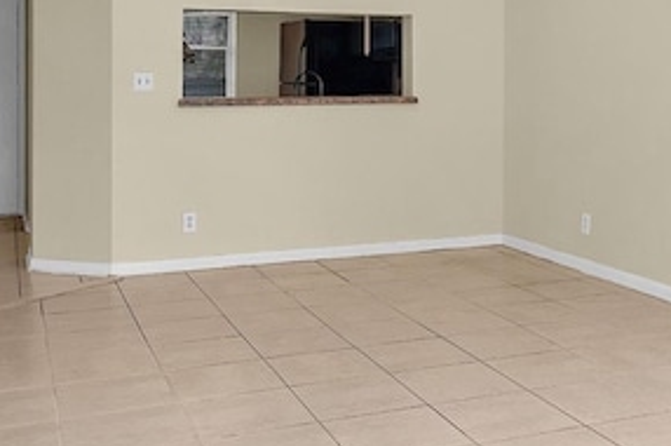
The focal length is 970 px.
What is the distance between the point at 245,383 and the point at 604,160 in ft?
8.49

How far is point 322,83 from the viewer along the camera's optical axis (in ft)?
20.5

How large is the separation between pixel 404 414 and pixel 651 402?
897mm

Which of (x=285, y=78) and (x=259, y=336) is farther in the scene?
(x=285, y=78)

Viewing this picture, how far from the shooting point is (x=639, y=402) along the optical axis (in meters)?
3.52

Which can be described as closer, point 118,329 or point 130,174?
point 118,329

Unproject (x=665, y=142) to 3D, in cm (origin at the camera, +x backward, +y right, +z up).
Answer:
(-488, 170, 41)

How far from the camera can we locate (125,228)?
5836 mm

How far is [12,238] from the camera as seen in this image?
7210 mm

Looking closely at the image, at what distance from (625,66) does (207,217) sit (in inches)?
103

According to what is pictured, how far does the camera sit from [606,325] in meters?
4.56

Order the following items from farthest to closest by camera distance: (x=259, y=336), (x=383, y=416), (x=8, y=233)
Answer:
1. (x=8, y=233)
2. (x=259, y=336)
3. (x=383, y=416)

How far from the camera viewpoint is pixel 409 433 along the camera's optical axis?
331 centimetres

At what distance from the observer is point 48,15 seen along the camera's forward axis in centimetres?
577

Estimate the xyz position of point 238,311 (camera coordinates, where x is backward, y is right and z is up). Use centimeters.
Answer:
(-501, -47, -43)

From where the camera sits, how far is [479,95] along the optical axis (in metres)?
6.44

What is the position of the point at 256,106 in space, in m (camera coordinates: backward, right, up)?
(-6.01, -0.47, 0.72)

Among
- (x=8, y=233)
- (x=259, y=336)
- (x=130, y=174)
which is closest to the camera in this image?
(x=259, y=336)

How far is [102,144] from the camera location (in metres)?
5.77

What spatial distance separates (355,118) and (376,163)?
0.32 meters

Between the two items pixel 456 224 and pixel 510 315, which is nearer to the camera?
pixel 510 315

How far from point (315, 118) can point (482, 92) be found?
1.17 meters

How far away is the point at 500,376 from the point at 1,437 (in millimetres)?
1789
